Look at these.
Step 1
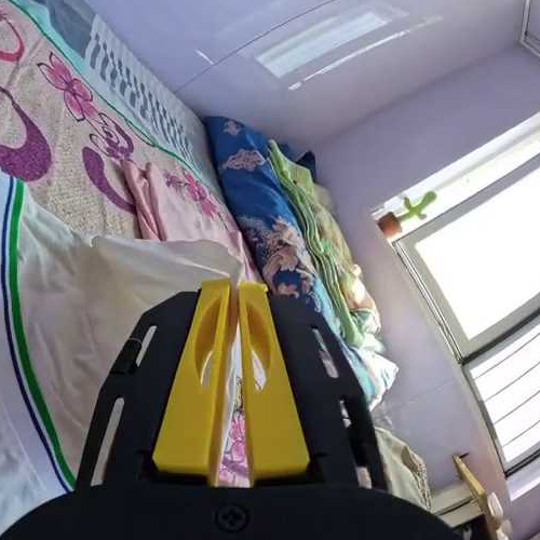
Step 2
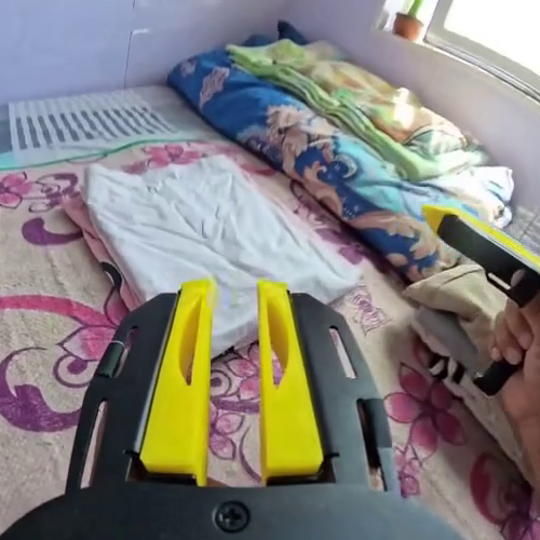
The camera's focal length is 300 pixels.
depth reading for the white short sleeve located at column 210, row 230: 0.66 m
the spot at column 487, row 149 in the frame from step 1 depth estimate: 1.73 m
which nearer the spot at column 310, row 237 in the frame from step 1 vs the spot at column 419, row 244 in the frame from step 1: the spot at column 310, row 237 in the frame from step 1
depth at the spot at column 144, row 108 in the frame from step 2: 1.17 m
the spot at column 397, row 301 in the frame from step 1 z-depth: 1.66 m
